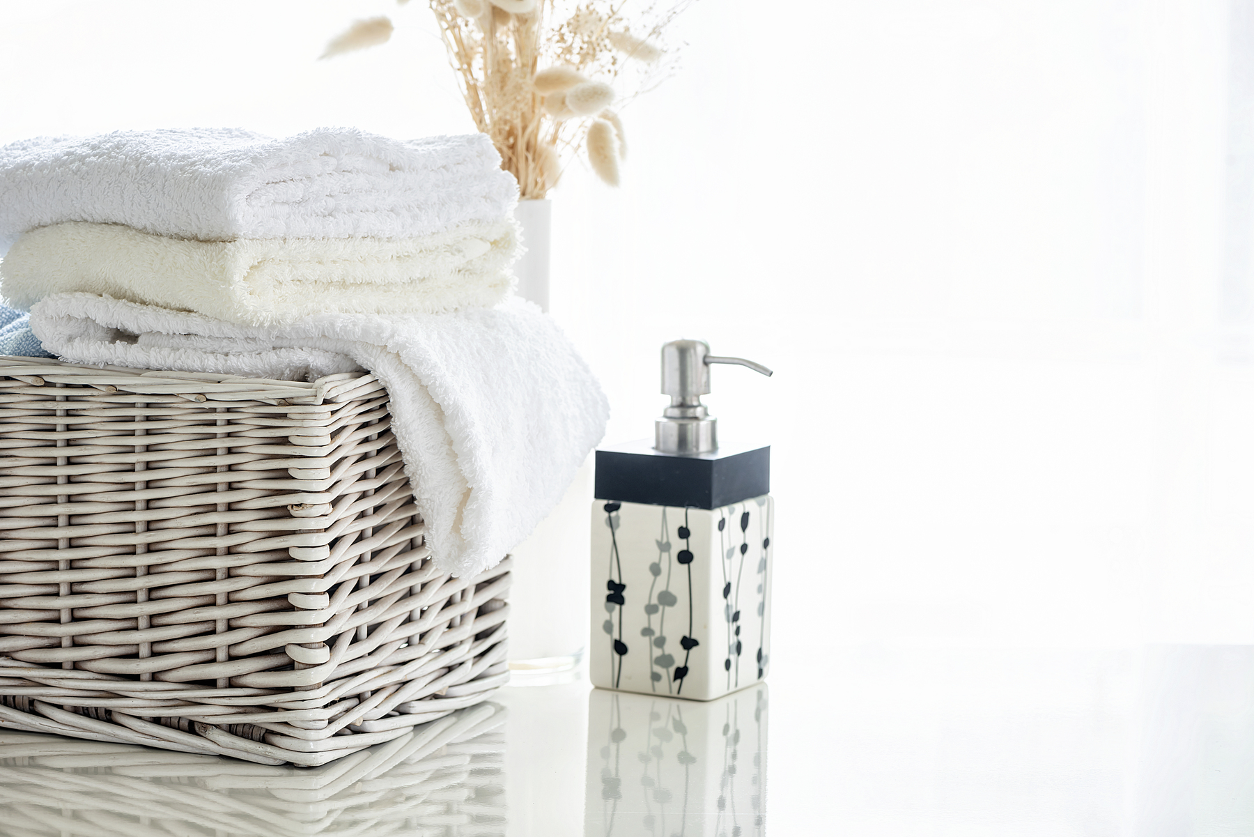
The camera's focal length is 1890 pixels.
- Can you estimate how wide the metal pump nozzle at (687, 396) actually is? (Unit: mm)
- 56 mm
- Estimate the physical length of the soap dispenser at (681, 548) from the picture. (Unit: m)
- 0.179 m
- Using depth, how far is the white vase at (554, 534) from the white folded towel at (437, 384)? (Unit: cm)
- 19.2 cm
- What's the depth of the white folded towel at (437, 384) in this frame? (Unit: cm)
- 83.8 cm
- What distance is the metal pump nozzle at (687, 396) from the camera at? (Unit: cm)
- 95.9 cm
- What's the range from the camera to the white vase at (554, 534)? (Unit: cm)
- 100.7 cm
